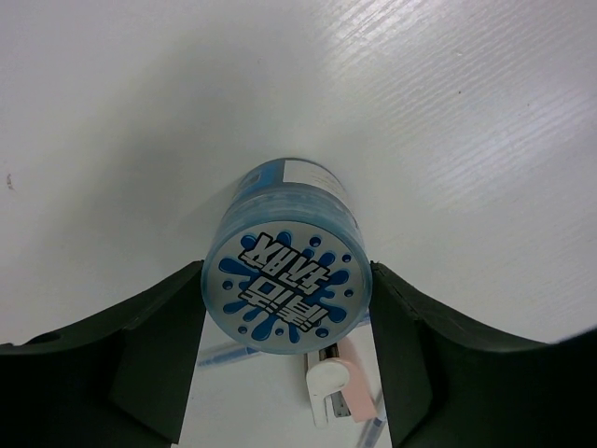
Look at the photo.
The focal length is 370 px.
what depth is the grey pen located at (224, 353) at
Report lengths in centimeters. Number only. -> 23.8
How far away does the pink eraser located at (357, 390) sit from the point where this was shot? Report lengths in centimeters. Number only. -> 22.2
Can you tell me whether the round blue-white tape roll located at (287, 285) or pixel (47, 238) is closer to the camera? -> round blue-white tape roll located at (287, 285)
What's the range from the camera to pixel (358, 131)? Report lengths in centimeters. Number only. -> 17.9
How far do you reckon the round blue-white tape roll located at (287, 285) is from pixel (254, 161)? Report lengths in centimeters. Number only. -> 7.8
